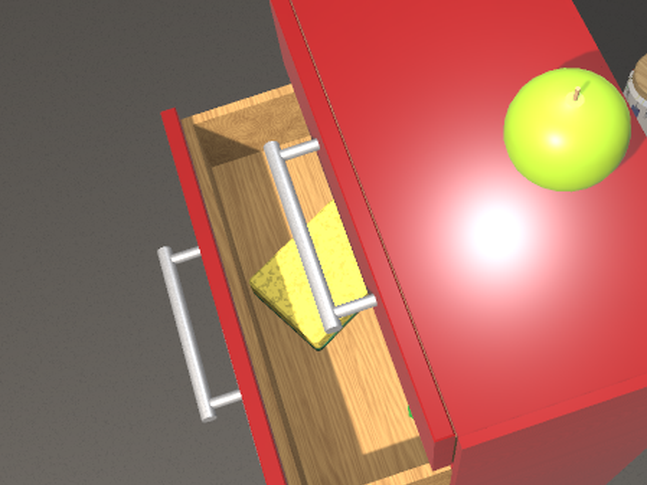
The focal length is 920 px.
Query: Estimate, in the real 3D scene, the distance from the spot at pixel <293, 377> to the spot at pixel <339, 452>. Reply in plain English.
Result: Measured in 3D, the distance from the spot at pixel <293, 377> to the spot at pixel <339, 452> is 66 millimetres.
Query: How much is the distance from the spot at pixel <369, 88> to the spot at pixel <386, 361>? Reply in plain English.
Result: Between the spot at pixel <369, 88> and the spot at pixel <386, 361>, the distance is 223 millimetres.
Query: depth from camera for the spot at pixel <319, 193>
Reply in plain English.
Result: From the lens, the spot at pixel <319, 193> is about 752 millimetres away.
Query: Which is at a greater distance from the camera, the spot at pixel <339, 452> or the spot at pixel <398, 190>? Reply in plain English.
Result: Between the spot at pixel <339, 452> and the spot at pixel <398, 190>, the one lying at greater depth is the spot at pixel <339, 452>.
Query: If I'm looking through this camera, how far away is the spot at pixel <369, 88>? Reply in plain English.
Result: The z-distance from the camera to the spot at pixel <369, 88> is 564 millimetres.
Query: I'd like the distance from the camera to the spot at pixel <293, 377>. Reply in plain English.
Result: The distance from the camera to the spot at pixel <293, 377> comes out to 691 millimetres.
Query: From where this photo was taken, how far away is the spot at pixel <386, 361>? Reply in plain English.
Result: From where the picture was taken, the spot at pixel <386, 361> is about 689 millimetres away.
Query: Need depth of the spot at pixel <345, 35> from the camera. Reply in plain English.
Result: The camera sees the spot at pixel <345, 35> at a depth of 582 millimetres.
